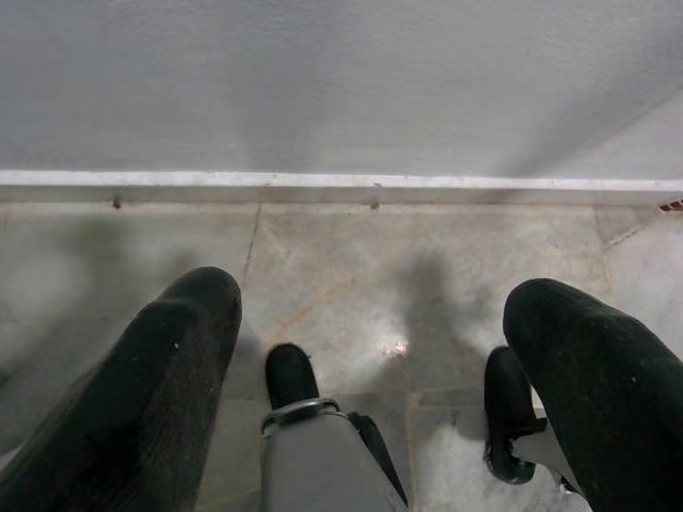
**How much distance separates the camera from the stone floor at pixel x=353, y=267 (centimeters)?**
69

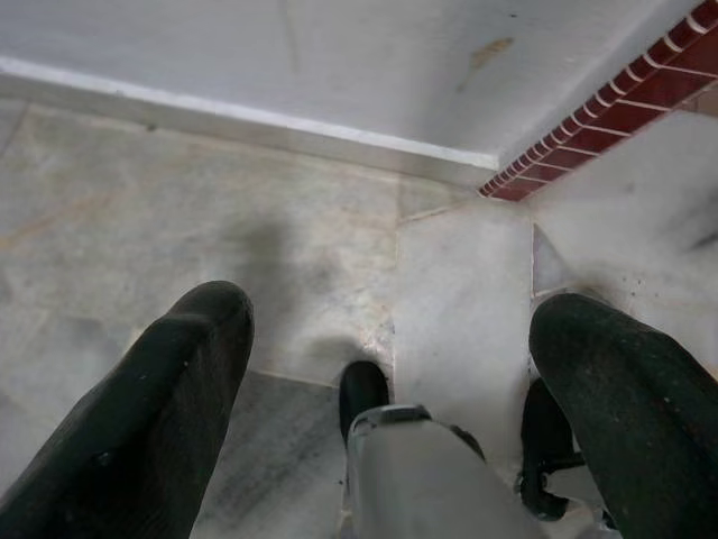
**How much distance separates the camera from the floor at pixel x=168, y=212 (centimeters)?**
67

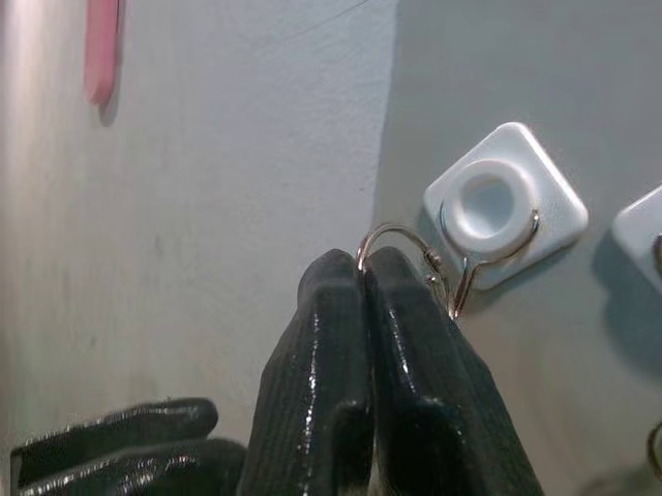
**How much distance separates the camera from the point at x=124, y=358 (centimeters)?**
40

